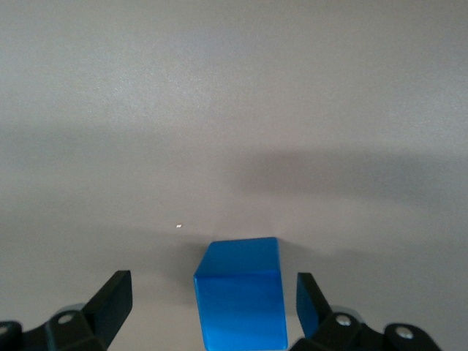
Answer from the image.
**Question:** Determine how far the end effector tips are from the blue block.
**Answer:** About 18 mm

